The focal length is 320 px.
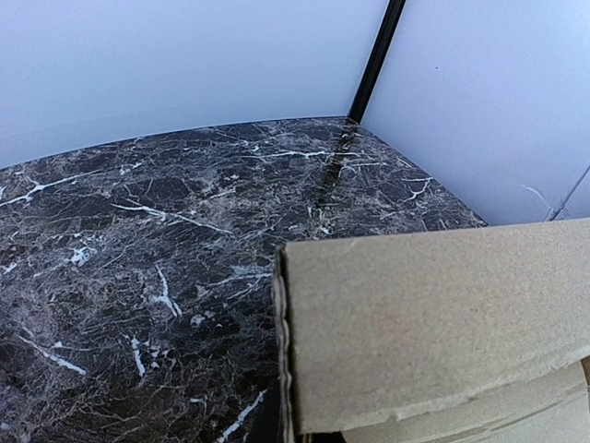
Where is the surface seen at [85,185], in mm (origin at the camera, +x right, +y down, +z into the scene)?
(-292, -55, 392)

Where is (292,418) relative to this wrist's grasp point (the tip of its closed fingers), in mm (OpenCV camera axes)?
(-1, -17, -40)

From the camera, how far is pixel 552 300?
6.0cm

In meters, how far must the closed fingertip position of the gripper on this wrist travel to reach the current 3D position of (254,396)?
0.192

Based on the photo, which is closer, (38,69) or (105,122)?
(38,69)

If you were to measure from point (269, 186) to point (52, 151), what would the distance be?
394 millimetres

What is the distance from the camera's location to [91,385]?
21.5 centimetres

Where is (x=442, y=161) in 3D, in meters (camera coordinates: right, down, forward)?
(0.394, -0.157, 0.727)

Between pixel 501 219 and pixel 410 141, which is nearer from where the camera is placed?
pixel 501 219

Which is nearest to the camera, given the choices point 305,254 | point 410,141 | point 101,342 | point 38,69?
point 305,254

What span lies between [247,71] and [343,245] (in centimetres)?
61.1

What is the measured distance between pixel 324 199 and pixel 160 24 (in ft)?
1.333

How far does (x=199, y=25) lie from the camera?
0.470m

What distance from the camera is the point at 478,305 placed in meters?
0.063

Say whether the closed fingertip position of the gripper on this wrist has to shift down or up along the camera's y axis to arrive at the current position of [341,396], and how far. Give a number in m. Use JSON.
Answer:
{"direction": "up", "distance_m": 0.021}

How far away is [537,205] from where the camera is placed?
55.2 cm

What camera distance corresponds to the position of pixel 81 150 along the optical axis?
447 mm

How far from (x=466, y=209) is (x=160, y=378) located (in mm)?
650

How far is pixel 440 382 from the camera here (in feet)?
0.169

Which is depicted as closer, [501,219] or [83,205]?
[83,205]

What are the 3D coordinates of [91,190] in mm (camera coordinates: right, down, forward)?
(-276, -46, 388)

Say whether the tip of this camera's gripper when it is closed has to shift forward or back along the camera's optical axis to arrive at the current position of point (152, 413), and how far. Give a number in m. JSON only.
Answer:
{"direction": "forward", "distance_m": 0.123}

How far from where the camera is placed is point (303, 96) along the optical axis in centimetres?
73.1

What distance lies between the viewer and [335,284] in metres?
0.073

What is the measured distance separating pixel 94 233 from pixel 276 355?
0.258 meters

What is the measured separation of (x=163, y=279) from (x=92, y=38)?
15.52 inches

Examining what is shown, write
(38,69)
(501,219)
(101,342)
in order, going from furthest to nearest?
(501,219) > (38,69) > (101,342)
